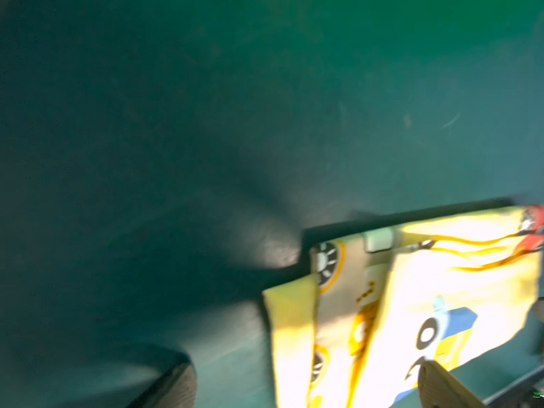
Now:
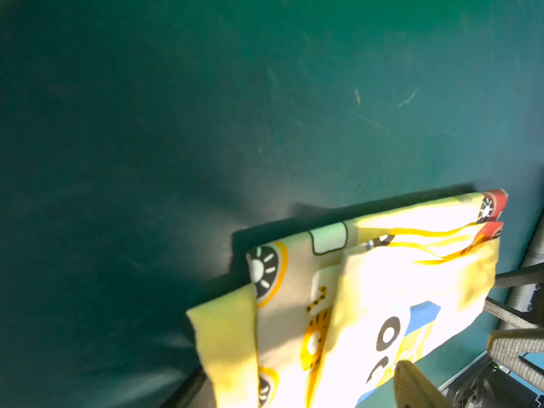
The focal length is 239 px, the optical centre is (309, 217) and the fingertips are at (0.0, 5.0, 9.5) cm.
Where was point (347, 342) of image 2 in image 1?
[390, 335]
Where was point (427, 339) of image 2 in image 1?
[463, 347]
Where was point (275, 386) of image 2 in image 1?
[326, 364]
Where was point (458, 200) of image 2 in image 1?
[498, 212]
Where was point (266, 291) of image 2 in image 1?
[326, 280]
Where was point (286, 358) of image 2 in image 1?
[337, 341]
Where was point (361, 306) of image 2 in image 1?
[404, 303]
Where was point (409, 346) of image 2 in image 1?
[445, 351]
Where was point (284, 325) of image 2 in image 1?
[338, 311]
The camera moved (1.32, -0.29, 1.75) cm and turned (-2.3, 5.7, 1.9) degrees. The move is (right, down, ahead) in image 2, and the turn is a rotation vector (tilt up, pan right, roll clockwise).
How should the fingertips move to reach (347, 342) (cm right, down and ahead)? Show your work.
In image 1: (390, 335)
Lens distortion: small
Without the rotation = (390, 335) rotated by (2.3, -5.7, -1.9) degrees = (367, 318)
Shift in y = 318 - 342 = -24 px
Pixels from centre = 318 - 217 = 101 px
Depth = (focal length * move down - pixels from centre * move ahead) / shift = (239 * (-0.29) - 101 * 1.75) / (-24) = (-69.31 - 176.75) / (-24) = -246.06 / (-24) = 10.3 cm
Right of the camera ~ 1.6 cm
Down from the camera ~ 5.0 cm
Offset = (right, down, depth) - fingertips = (1.6, 5.0, 10.3) - (0.0, 5.0, 9.5) = (1.6, 0.0, 0.8) cm
Would closing now pinch that exact spot? maybe
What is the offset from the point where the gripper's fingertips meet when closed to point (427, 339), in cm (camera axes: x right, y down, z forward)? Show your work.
In image 1: (463, 347)
Lens distortion: small, but non-square pixels can throw off triangulation
Depth ~ 16.2 cm
Right of the camera ~ 8.0 cm
Down from the camera ~ 7.8 cm
Offset = (right, down, depth) - fingertips = (8.0, 7.8, 16.2) - (0.0, 5.0, 9.5) = (8.0, 2.8, 6.7) cm
Would closing now pinch that exact spot? no
